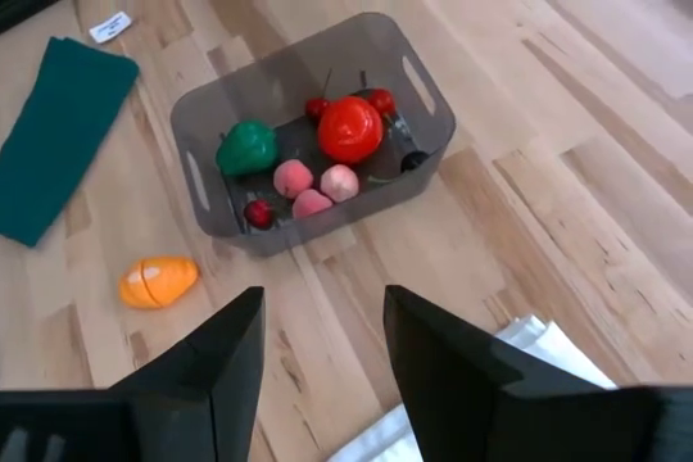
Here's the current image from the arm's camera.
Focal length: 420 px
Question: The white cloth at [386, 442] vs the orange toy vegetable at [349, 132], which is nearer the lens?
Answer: white cloth

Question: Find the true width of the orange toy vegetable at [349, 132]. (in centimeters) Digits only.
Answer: 5.3

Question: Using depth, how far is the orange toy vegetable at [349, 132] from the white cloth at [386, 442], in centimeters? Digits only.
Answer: 23.7

